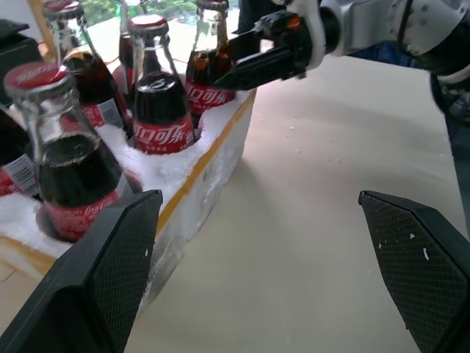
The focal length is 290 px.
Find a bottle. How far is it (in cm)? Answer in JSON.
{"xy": [81, 178], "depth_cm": 14.9}
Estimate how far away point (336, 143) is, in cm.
39.5
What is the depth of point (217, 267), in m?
0.255
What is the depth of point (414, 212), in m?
0.075
